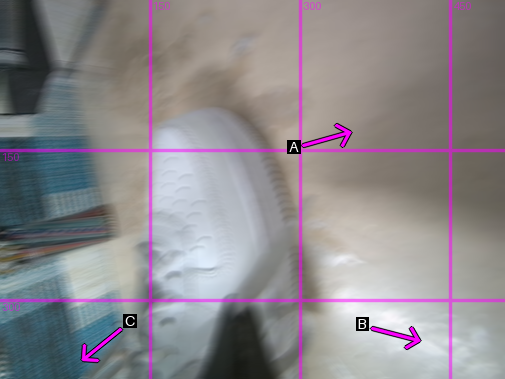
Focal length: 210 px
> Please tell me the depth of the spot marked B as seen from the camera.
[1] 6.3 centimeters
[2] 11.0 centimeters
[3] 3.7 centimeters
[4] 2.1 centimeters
2
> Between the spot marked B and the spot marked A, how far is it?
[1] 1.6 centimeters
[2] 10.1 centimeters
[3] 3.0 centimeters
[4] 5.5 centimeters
2
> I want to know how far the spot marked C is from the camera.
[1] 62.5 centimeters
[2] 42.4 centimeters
1
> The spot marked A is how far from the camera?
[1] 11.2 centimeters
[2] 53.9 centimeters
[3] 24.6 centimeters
1
